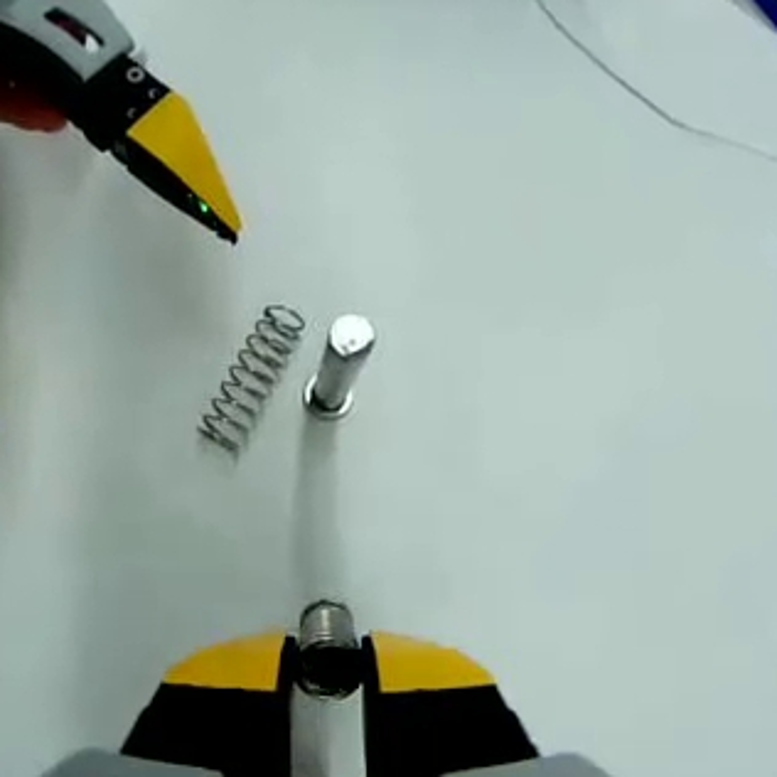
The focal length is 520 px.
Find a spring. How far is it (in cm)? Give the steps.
Pixel: (266, 350)
Edges: (217, 442), (290, 309)
Size in the image = sqrt((290 - 217)**2 + (442 - 309)**2) = 152 px
Physical size ~ 5.6 cm
Distance = focal length * physical size / size in the image = 520 * 5.6 / 152 = 19.2 cm
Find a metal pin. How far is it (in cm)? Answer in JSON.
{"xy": [350, 343], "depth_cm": 12.7}
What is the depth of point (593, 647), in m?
0.17
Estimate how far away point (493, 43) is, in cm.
25.4
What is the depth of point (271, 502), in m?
0.17
